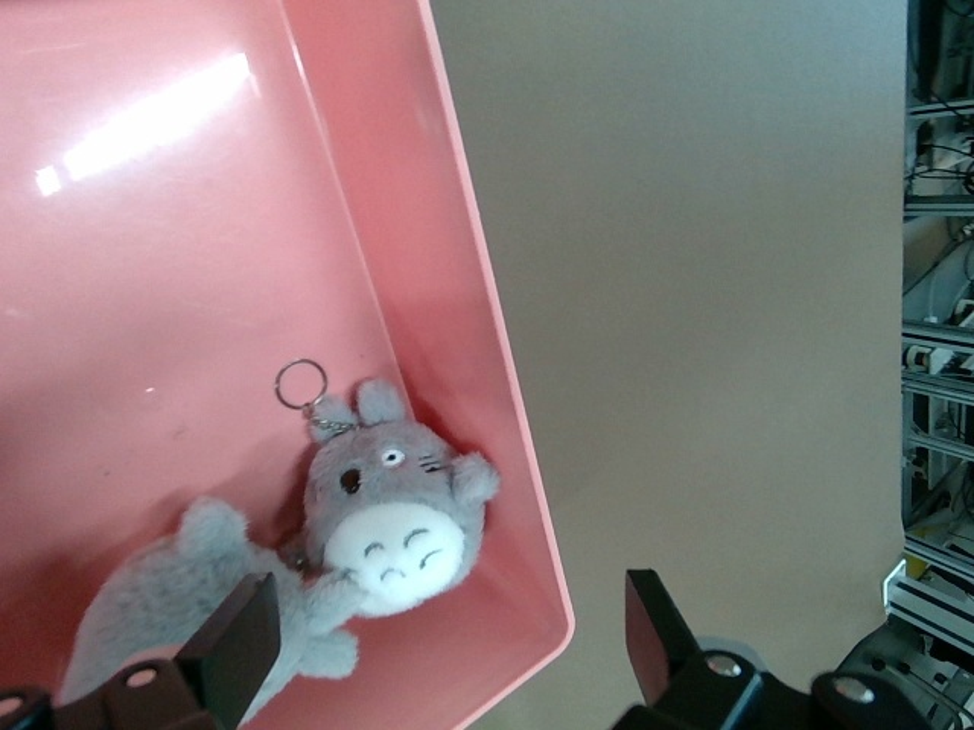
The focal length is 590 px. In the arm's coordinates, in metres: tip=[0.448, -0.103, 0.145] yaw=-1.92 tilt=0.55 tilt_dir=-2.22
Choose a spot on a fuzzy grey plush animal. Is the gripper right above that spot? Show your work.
Fuzzy grey plush animal: at (160, 596)
Spot straight below the gripper: (315, 428)
Offset right in the picture ≈ -0.073 m
Offset up in the picture ≈ -0.035 m
Picture right, in the arm's axes = (cos(yaw), sin(yaw)) = (cos(-1.92), sin(-1.92)) = (-0.342, -0.940)
Picture up, in the arm's axes = (-sin(yaw), cos(yaw)) = (0.940, -0.342)
Move = offset right × picture right + offset up × picture up = -0.073 × (-0.342, -0.940) + (-0.035) × (0.940, -0.342) = (-0.008, 0.081) m
Goal = tip + move = (0.448, -0.103) + (-0.008, 0.081) = (0.440, -0.022) m
Distance to move = √((-0.008)² + 0.081²) = 0.081 m
Lined up (within 0.02 m)? 0.081 ≥ 0.02, so no
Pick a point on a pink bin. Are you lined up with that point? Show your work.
Pink bin: at (238, 193)
Spot straight below the gripper: (315, 428)
Offset right in the picture ≈ -0.021 m
Offset up in the picture ≈ 0.107 m
Picture right, in the arm's axes = (cos(yaw), sin(yaw)) = (cos(-1.92), sin(-1.92)) = (-0.342, -0.940)
Picture up, in the arm's axes = (-sin(yaw), cos(yaw)) = (0.940, -0.342)
Move = offset right × picture right + offset up × picture up = -0.021 × (-0.342, -0.940) + 0.107 × (0.940, -0.342) = (0.108, -0.017) m
Goal = tip + move = (0.448, -0.103) + (0.108, -0.017) = (0.556, -0.120) m
Distance to move = √(0.108² + (-0.017)²) = 0.109 m
Lined up (within 0.02 m)? 0.109 ≥ 0.02, so no
